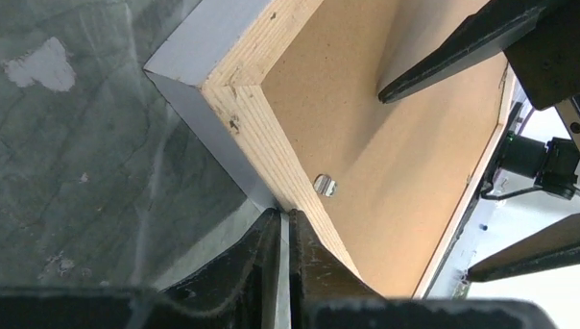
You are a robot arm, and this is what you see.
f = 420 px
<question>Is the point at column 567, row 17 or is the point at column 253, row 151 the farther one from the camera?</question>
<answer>point at column 567, row 17</answer>
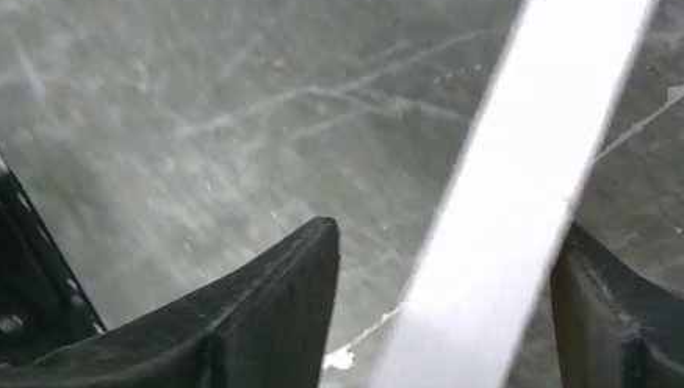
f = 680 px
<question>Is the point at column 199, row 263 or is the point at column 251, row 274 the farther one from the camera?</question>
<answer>point at column 199, row 263</answer>
